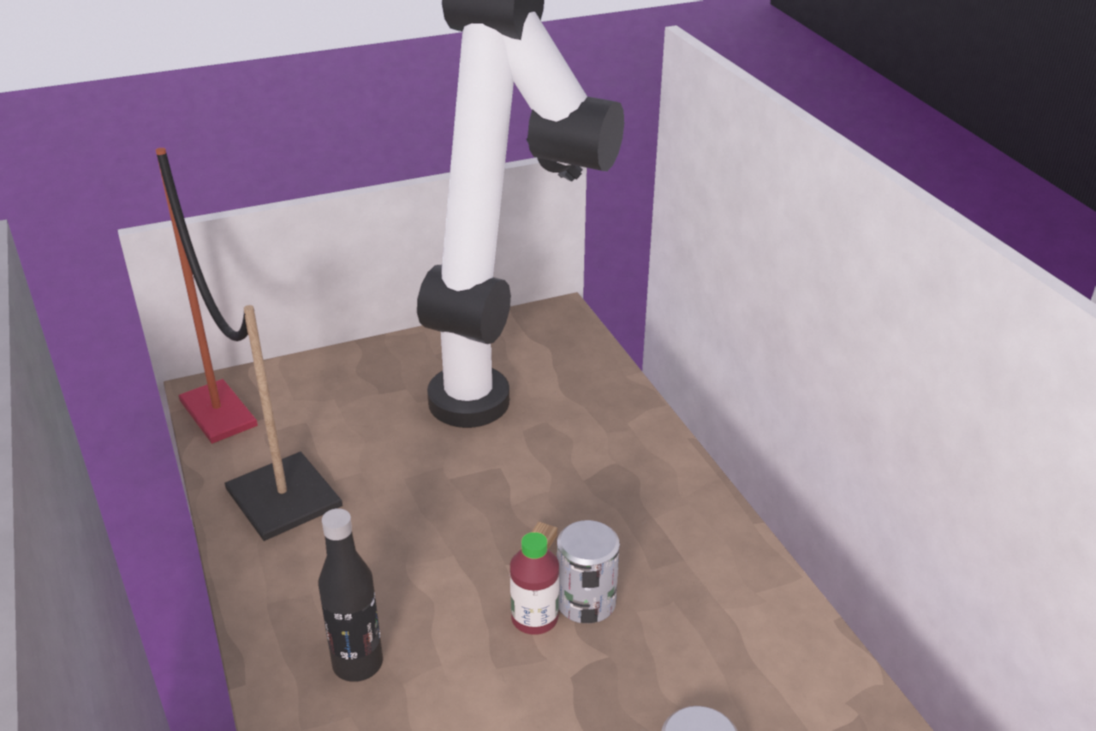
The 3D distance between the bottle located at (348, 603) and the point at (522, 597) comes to 0.21 m.
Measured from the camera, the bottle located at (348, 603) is 1.20 m away.
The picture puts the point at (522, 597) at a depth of 1.30 m.
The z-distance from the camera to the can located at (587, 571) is 1.29 m.
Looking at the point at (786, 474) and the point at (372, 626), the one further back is the point at (786, 474).
